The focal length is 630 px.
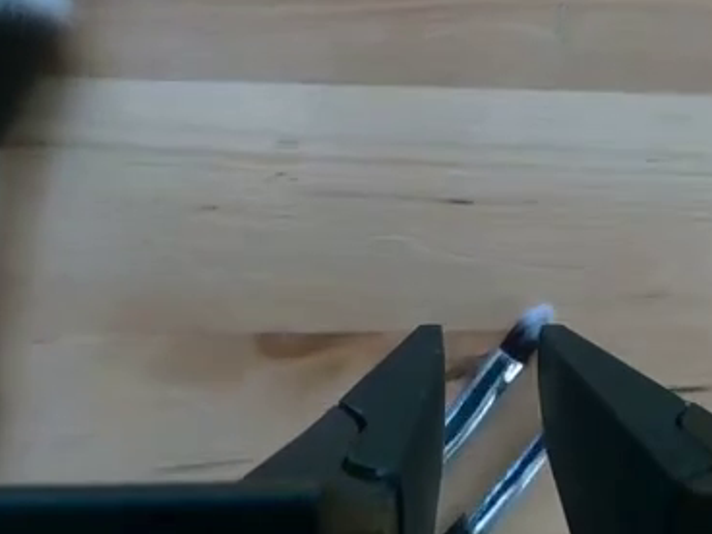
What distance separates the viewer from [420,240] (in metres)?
0.112

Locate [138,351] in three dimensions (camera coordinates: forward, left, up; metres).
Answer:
(0.119, 0.038, -0.015)

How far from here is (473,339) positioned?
0.382ft

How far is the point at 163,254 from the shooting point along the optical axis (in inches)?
4.52

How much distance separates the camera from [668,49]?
102mm

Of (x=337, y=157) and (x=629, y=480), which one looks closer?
(x=629, y=480)

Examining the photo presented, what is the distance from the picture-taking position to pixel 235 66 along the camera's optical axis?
0.107 metres

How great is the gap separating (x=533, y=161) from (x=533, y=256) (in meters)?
0.017

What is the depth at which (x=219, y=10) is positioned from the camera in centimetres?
10.5

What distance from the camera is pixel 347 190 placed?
0.111m

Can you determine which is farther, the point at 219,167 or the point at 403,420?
the point at 219,167

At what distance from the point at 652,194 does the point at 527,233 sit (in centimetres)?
2.4

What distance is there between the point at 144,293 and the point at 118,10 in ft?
0.155

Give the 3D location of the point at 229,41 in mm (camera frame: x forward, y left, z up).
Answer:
(106, 21, 37)

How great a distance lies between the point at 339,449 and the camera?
64 millimetres

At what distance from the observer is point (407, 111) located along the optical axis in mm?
107

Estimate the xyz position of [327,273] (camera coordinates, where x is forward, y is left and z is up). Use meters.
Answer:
(0.114, 0.005, -0.001)

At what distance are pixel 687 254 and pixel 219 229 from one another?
8.6cm

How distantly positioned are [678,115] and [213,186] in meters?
0.083

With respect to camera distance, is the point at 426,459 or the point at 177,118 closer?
the point at 426,459

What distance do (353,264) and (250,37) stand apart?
1.65 inches
